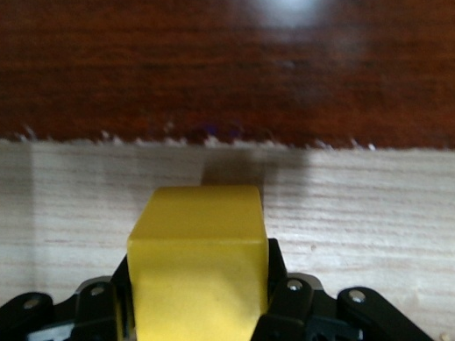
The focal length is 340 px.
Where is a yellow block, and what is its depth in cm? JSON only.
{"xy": [199, 244], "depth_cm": 12.0}
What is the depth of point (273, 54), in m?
0.092
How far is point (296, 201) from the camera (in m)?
0.179
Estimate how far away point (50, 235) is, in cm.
18.4
